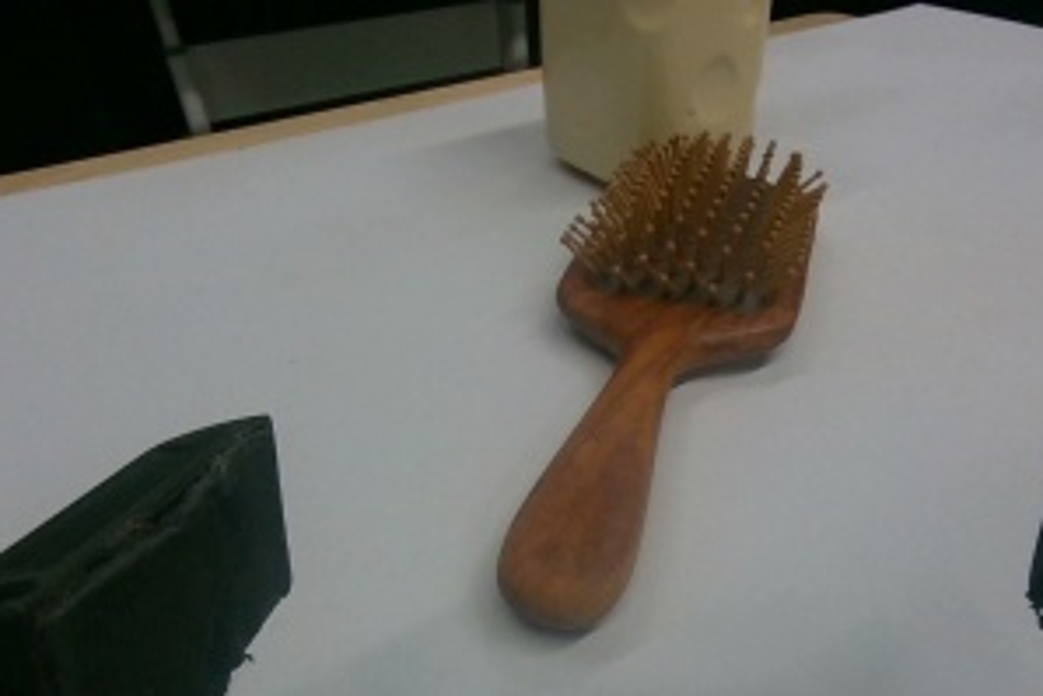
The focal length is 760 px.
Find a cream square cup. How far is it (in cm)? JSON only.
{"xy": [652, 78], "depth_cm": 31.6}
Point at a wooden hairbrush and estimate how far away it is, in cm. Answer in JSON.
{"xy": [652, 351], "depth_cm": 23.1}
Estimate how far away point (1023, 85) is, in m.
0.489
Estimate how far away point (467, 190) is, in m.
0.368
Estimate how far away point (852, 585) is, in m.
0.185
